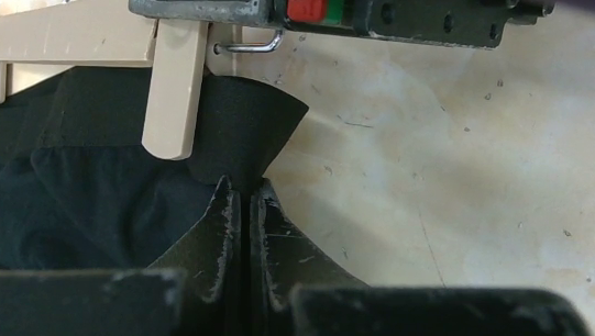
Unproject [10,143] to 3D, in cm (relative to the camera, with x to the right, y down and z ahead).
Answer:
(-18.6, -1.5, 28.9)

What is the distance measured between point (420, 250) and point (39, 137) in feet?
0.70

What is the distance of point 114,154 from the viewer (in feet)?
0.76

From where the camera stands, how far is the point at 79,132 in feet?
0.78

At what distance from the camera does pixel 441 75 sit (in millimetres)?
169

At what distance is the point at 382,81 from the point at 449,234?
0.06 metres

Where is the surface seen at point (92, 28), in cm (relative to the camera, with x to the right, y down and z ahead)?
(-8.0, -5.4, 17.4)

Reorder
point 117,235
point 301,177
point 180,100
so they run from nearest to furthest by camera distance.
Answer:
point 180,100 < point 301,177 < point 117,235

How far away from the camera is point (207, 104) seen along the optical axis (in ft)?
0.47

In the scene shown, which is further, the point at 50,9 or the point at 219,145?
the point at 50,9

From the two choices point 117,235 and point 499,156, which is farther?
point 117,235

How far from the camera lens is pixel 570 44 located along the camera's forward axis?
0.494 ft

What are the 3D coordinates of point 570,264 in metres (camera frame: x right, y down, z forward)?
(0.083, 0.029, 0.157)

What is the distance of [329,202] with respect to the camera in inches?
7.66

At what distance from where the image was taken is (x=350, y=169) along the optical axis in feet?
0.62

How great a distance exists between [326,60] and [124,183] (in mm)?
117

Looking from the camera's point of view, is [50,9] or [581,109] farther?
[50,9]

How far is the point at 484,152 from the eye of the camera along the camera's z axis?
16.5 cm

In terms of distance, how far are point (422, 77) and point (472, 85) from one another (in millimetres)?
17

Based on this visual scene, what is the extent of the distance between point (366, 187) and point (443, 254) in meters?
0.04

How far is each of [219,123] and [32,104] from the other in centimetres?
19.9

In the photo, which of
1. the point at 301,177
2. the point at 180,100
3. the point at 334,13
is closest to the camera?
the point at 334,13

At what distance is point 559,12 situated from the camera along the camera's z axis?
0.15m
